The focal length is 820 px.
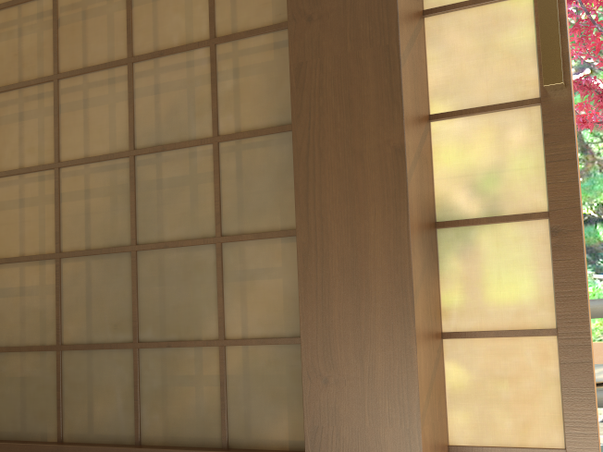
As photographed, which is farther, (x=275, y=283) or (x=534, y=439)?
(x=275, y=283)

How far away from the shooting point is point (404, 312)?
1.69 metres

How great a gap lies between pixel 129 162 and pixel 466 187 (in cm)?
86

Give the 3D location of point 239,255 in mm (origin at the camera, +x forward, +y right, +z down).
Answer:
(1971, -148, 71)

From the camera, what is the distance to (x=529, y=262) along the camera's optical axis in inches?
70.5

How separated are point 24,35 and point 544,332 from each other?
1.63m

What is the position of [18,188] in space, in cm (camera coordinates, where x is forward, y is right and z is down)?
(230, -80, -11)

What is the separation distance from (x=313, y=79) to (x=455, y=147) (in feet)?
1.18

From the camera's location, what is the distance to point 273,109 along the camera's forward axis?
6.46ft

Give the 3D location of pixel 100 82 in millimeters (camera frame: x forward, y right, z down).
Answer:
(2206, -543, -387)

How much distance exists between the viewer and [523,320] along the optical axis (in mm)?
1783

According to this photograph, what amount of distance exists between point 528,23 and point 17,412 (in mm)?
1650

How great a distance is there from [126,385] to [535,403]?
1.00 metres

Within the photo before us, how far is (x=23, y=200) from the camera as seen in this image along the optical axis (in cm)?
228

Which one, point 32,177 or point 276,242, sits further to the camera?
point 32,177

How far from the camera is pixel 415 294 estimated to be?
1.69 meters

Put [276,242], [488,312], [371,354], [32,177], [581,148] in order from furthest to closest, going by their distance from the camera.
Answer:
1. [581,148]
2. [32,177]
3. [276,242]
4. [488,312]
5. [371,354]

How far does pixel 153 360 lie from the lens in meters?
2.05

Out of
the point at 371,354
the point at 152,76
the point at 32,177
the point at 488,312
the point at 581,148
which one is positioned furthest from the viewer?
the point at 581,148

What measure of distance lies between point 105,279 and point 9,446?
1.73ft

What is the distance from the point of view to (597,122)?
5.44 meters

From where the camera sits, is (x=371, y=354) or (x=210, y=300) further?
(x=210, y=300)

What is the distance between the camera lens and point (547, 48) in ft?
5.78
